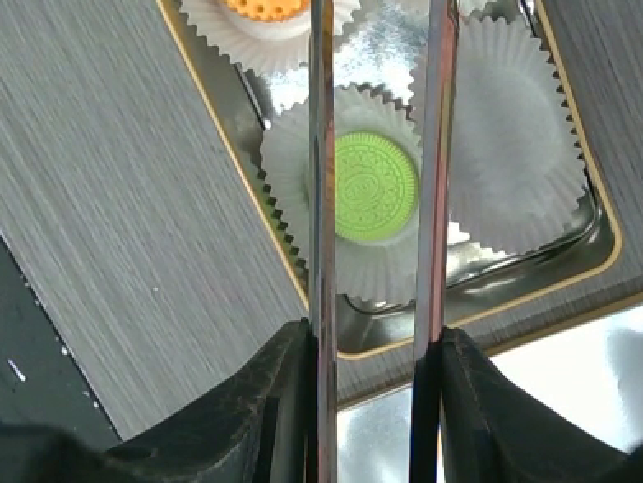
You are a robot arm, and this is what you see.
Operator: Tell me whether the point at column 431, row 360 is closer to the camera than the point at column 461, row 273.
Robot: Yep.
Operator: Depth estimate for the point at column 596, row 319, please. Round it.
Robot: 27 cm.
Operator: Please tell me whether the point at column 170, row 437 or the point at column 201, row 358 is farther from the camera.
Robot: The point at column 201, row 358.
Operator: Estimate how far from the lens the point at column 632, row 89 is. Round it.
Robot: 24 cm.
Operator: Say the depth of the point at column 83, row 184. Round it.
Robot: 30 cm.
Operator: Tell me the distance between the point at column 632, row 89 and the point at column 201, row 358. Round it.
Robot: 22 cm.
